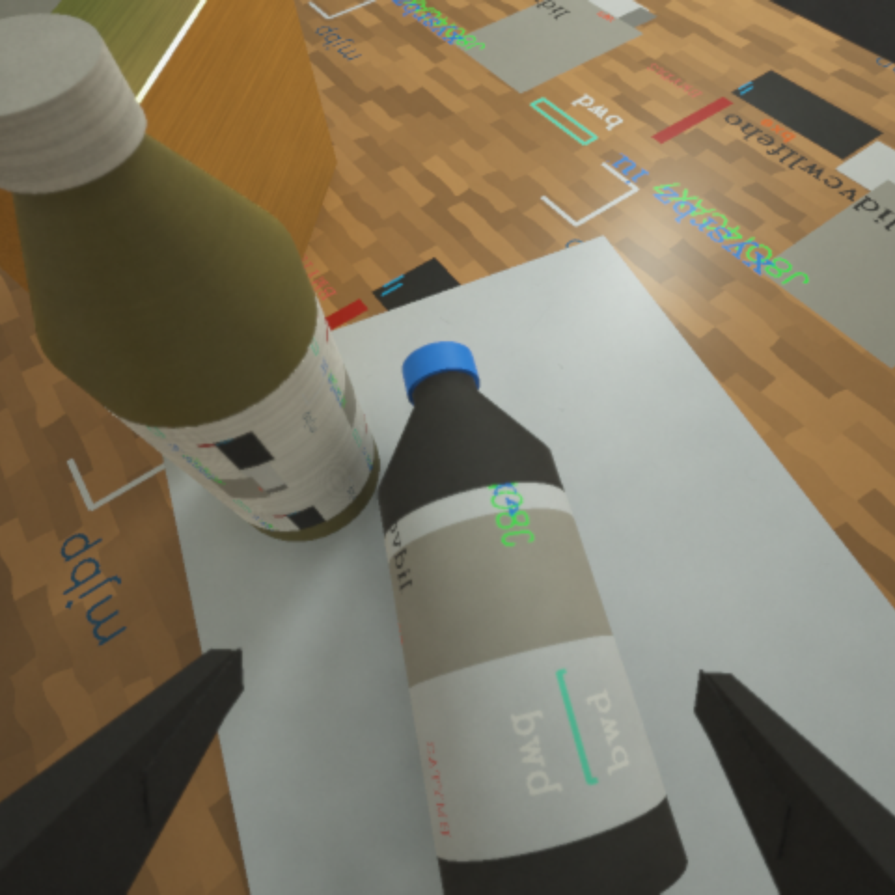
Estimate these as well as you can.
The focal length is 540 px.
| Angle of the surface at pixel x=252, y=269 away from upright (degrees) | 30 |
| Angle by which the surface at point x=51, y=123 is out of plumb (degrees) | 0 |
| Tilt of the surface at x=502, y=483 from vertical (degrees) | 75 |
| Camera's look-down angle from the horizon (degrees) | 63 |
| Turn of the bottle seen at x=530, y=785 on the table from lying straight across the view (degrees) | 78 |
